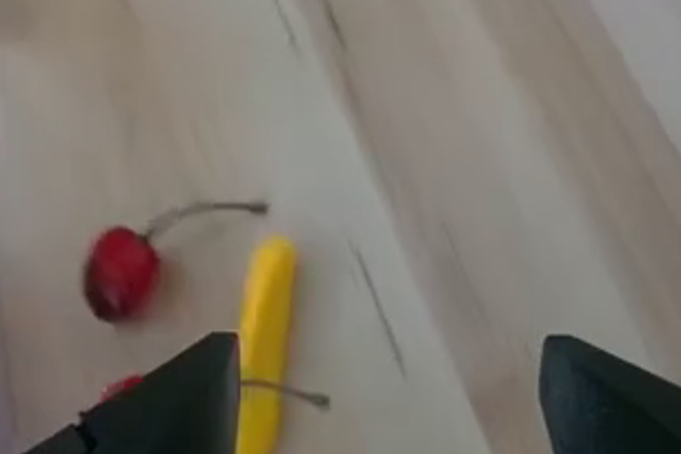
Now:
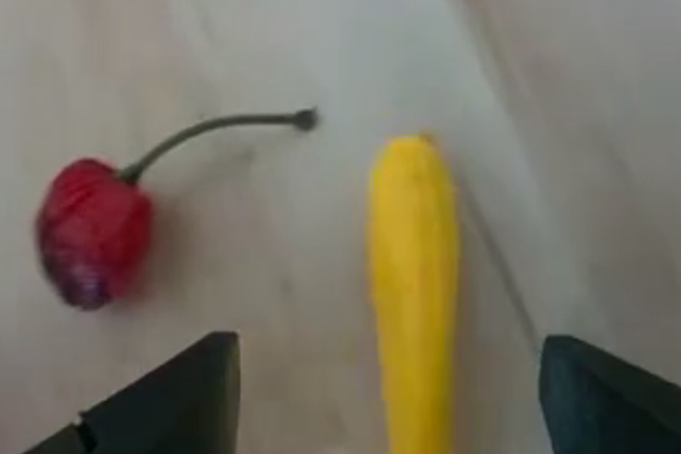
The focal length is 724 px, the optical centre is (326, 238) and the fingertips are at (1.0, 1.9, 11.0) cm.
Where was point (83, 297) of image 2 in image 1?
[109, 312]
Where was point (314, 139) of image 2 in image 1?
[262, 220]
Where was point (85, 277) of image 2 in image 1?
[113, 299]
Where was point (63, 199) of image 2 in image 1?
[104, 250]
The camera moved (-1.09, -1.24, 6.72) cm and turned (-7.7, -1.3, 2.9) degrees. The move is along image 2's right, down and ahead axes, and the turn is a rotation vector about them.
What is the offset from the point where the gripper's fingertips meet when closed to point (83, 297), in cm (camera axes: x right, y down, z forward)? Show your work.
Match in image 1: (109, 312)
Lens distortion: small
With the camera's turn undone = (109, 312) rotated by (7.7, 1.3, -2.9) degrees = (129, 225)
Parallax in y = 225 - 297 = -72 px
Pixels from centre = 225 - 238 = -13 px
Depth = (focal length · move down - pixels from centre · move ahead) / parallax = (724 · (-1.24) - (-13) · 6.72) / (-72) = (-897.76 - (-87.36)) / (-72) = -810.4 / (-72) = 11.3 cm
Right of the camera = (x - centre x) · depth / focal length = (83 - 326) · 11.3 / 724 = -3.8 cm
Down from the camera = (y - centre y) · depth / focal length = (297 - 238) · 11.3 / 724 = 0.9 cm
Offset = (right, down, depth) - fingertips = (-3.8, 0.9, 11.3) - (1.0, 1.9, 11.0) = (-4.8, -1.0, 0.3) cm
Between the fingers? maybe
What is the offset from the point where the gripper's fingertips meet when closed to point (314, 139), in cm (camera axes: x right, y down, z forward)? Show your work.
Match in image 1: (262, 220)
Lens distortion: small
With the camera's turn undone = (262, 220) rotated by (7.7, 1.3, -2.9) degrees = (275, 125)
Parallax in x = 275 - 314 = -39 px
Pixels from centre = 275 - 326 = -51 px
Depth = (focal length · move right - pixels from centre · move ahead) / parallax = (724 · (-1.09) - (-51) · 6.72) / (-39) = (-789.16 - (-342.72)) / (-39) = -446.44 / (-39) = 11.4 cm
Right of the camera = (x - centre x) · depth / focal length = (314 - 326) · 11.4 / 724 = -0.2 cm
Down from the camera = (y - centre y) · depth / focal length = (139 - 238) · 11.4 / 724 = -1.6 cm
Offset = (right, down, depth) - fingertips = (-0.2, -1.6, 11.4) - (1.0, 1.9, 11.0) = (-1.2, -3.5, 0.4) cm
Between the fingers? no
